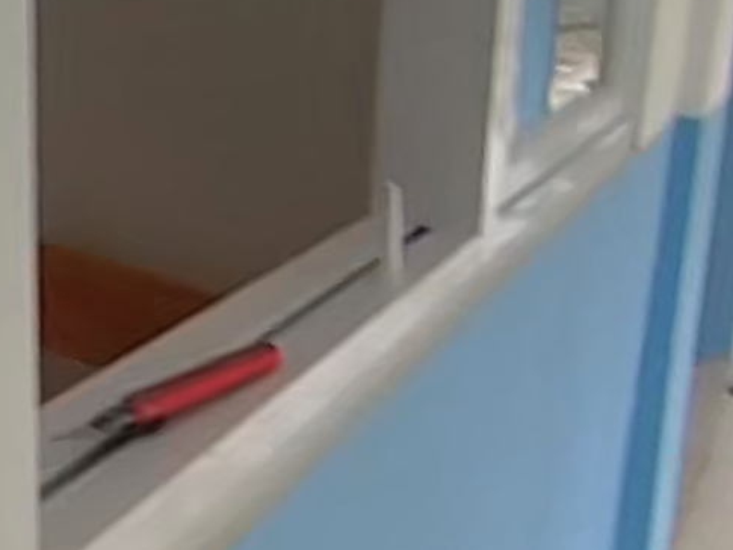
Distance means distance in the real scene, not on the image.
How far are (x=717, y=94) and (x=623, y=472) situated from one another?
0.59 meters

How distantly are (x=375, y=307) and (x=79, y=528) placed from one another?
0.35 metres

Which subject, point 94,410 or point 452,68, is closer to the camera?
point 94,410

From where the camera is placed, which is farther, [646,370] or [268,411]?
[646,370]

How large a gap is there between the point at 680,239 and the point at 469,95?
989mm

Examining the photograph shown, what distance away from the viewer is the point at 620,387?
1.82 m

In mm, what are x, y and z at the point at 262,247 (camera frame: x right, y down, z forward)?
(-87, -24, 1020)

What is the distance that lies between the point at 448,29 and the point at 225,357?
38.0 cm

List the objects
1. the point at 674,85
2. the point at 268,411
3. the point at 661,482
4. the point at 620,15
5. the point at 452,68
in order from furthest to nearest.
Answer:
the point at 661,482 > the point at 674,85 > the point at 620,15 > the point at 452,68 > the point at 268,411

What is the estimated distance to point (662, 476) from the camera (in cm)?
206.4

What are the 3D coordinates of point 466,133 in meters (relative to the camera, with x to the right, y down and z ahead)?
(0.079, -0.111, 0.954)

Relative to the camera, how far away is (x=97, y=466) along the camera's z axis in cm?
59.4

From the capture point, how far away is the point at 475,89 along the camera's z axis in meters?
0.95

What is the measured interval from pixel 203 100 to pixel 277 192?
97mm

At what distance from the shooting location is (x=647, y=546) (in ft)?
6.85

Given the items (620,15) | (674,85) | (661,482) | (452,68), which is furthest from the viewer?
(661,482)

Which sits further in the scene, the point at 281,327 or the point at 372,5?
the point at 372,5

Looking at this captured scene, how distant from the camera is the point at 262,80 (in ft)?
3.21

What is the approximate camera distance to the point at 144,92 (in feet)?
3.22

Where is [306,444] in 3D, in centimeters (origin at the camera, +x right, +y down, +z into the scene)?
(-3.4, 9.7, 70.4)

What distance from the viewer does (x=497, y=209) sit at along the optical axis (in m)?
1.04

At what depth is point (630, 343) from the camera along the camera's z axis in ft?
6.00

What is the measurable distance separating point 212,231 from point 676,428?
4.154 ft
